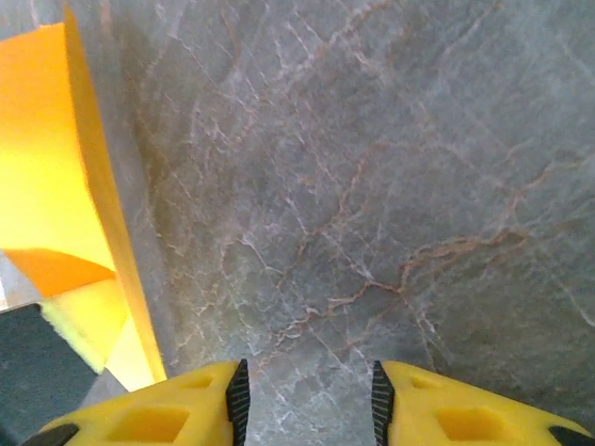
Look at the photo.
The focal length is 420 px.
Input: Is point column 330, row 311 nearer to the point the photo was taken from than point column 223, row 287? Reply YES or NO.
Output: YES
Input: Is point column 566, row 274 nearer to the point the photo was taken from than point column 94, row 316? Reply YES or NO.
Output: YES
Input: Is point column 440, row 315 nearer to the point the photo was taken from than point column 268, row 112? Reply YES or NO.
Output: YES
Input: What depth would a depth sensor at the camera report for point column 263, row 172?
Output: 4.9in
